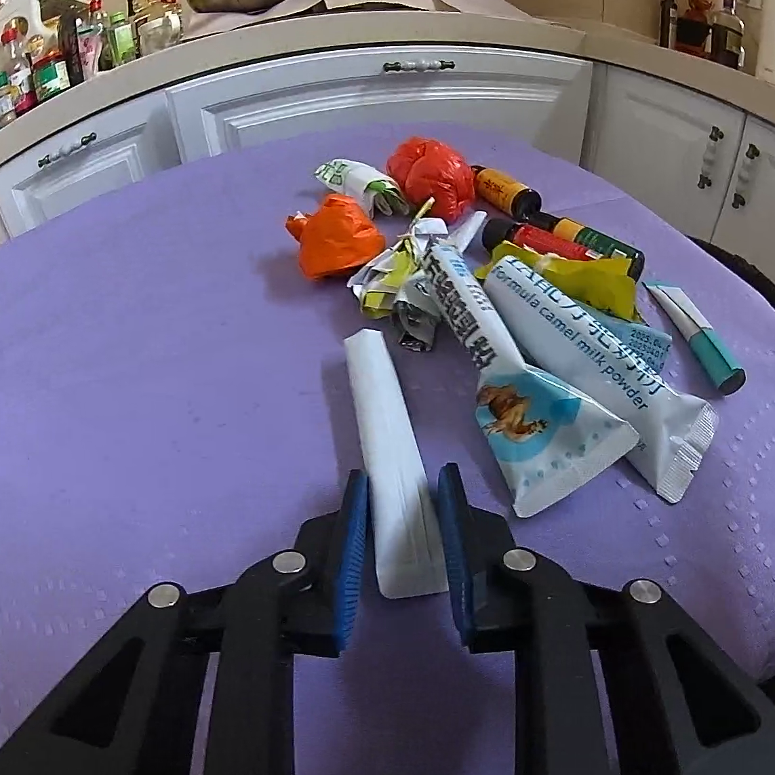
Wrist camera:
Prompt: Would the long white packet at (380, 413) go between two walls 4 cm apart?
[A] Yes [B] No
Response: A

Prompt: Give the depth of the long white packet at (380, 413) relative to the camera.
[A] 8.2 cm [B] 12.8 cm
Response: B

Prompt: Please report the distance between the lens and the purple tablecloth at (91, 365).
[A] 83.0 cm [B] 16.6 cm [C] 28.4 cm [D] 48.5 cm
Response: B

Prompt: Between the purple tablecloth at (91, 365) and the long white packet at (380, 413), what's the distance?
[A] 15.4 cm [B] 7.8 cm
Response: A

